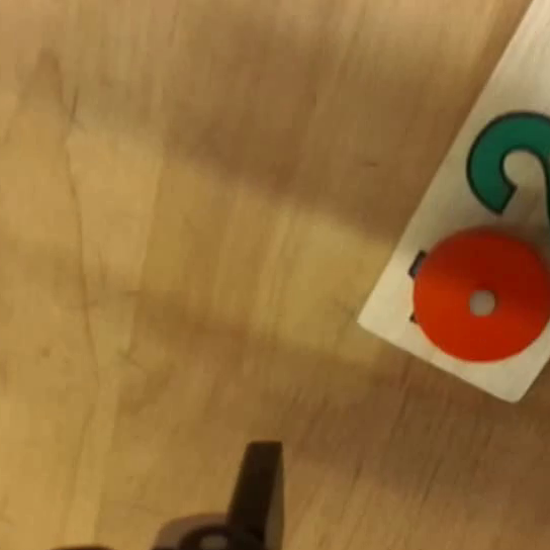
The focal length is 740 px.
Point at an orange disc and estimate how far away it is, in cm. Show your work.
Location: (482, 280)
Edges: (484, 230), (484, 361)
Size in the image = 361 - 230 = 131 px
True size ≈ 3.6 cm
Depth = focal length * true size / size in the image = 740 * 3.6 / 131 = 20.3 cm
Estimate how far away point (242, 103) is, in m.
0.204
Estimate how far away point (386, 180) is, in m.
0.207
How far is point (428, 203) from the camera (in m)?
0.207
